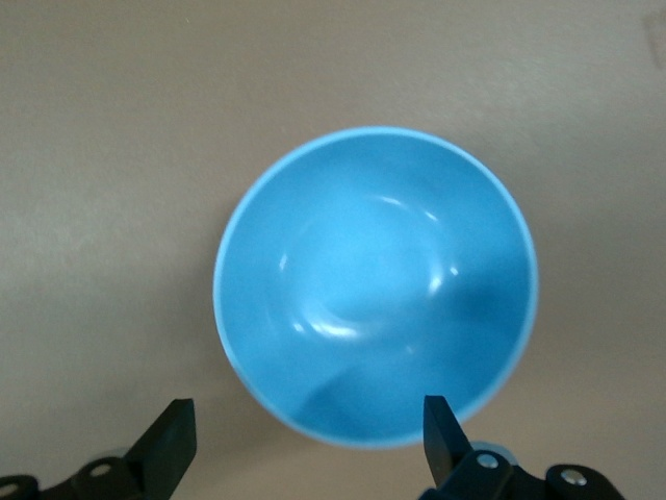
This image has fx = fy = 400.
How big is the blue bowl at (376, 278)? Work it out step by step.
Actual size ≈ 13.4 cm
Edge pixels: (213, 287), (536, 287)
Apparent size = 536 − 213 = 323 px
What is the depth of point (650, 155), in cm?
22.3
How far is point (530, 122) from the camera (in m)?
0.22
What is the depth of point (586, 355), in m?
0.23
